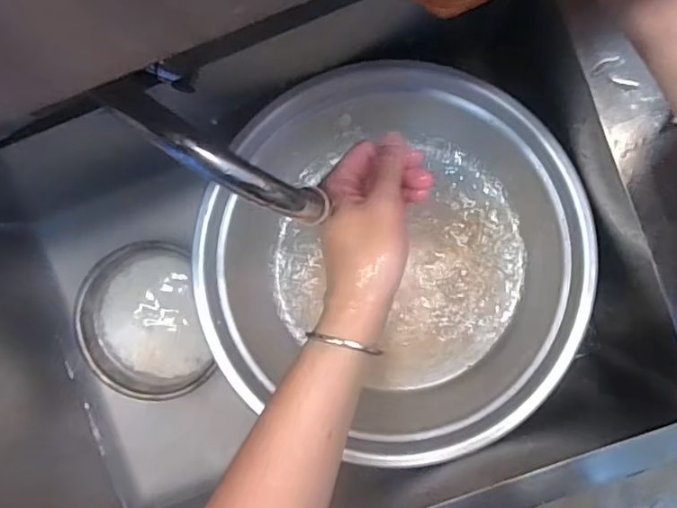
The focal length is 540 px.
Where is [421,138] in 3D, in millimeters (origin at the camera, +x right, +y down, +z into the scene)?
(114, -158, 736)

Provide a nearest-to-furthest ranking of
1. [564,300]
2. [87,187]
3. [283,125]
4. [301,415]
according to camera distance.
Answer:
1. [301,415]
2. [564,300]
3. [283,125]
4. [87,187]

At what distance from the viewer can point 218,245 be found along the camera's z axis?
0.63m

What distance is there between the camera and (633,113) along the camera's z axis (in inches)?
17.56

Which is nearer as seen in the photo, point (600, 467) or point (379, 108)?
point (600, 467)

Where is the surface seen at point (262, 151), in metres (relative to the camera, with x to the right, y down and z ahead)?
(-0.087, -0.118, 0.638)

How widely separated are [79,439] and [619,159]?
2.589ft

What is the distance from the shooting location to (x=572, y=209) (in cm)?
56.1

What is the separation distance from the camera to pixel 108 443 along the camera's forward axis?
2.603 ft

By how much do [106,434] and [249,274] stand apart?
11.98 inches

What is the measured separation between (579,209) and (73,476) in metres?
0.76

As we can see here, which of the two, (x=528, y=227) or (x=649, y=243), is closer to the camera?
(x=649, y=243)

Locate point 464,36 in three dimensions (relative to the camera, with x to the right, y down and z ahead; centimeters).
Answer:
(14.5, -25.1, 61.8)

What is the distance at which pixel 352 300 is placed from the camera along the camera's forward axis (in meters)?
0.36

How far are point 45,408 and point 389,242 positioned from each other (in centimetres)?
64.1

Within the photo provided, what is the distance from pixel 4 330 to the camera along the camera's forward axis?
749 millimetres

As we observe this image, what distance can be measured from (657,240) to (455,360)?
0.33 metres

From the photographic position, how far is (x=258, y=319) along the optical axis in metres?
0.77

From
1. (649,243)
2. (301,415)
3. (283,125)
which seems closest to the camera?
(301,415)

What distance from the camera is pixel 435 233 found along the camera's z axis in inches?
28.72

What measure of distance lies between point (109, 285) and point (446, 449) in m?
0.49

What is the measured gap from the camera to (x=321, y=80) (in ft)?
2.04

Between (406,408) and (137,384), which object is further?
(137,384)
